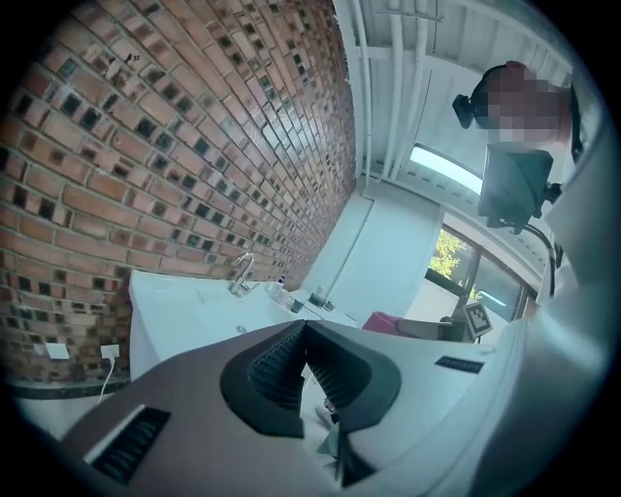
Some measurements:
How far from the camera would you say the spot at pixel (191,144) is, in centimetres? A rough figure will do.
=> That's 33 cm.
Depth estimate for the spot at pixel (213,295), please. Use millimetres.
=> Somewhere near 613 mm.
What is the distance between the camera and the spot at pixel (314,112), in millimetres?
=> It's roughly 679 mm from the lens.
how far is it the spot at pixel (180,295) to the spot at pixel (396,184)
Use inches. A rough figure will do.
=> 103 in or so.
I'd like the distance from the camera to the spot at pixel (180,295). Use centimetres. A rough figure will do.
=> Maybe 46 cm.
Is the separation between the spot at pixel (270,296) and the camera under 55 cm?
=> no
